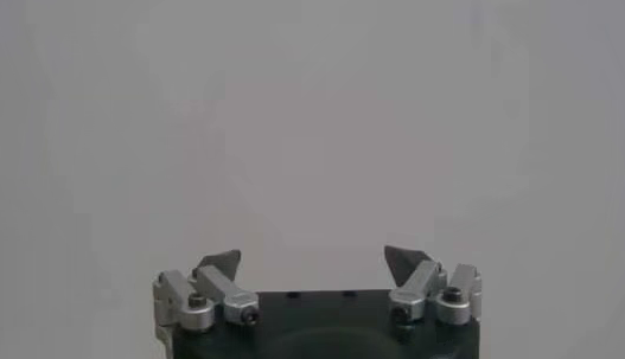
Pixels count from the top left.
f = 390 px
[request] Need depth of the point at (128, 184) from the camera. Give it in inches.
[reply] About 18.2 in
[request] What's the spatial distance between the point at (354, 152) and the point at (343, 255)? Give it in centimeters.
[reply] About 11.9 cm
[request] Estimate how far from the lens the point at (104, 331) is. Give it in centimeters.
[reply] About 46.9 cm
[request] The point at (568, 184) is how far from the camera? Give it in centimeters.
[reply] About 43.5 cm
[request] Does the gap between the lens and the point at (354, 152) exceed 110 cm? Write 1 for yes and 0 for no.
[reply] 0
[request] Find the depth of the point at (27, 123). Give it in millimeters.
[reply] About 467 mm
